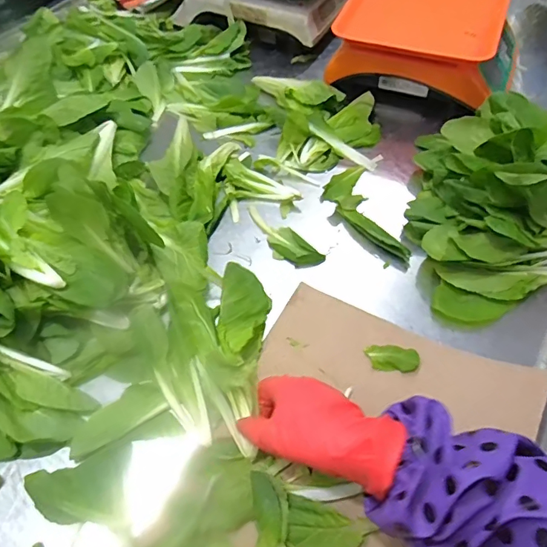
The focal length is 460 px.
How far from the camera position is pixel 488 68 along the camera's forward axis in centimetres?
72.2

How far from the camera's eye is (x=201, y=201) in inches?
24.35

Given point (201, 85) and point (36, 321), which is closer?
point (36, 321)

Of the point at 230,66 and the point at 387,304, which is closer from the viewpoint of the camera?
the point at 387,304

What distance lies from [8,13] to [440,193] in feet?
5.096

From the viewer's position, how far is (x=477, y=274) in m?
0.551

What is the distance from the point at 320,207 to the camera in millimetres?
651

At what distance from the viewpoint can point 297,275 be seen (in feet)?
1.911

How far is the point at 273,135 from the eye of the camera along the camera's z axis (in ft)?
2.412

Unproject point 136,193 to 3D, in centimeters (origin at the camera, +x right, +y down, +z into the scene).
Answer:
(-18.9, -11.0, 63.9)

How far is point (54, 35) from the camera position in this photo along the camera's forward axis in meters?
0.773

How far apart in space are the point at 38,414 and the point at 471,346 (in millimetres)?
475

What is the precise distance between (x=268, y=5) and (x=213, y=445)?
712mm

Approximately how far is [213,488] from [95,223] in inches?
12.26

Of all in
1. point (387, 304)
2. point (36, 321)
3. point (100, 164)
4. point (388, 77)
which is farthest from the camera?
point (388, 77)

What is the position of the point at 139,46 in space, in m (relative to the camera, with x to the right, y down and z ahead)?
(-0.230, -0.391, 0.798)

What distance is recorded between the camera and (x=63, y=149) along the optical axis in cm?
61.5

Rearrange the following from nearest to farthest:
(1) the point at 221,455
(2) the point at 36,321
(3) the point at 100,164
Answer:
(1) the point at 221,455 < (2) the point at 36,321 < (3) the point at 100,164

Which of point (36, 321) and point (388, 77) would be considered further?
point (388, 77)

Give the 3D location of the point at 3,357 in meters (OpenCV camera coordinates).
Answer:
(-0.290, 0.090, 0.497)

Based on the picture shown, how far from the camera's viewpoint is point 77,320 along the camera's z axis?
0.524 m

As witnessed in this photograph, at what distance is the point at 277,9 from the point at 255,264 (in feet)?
1.563

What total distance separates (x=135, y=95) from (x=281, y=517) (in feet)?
2.193
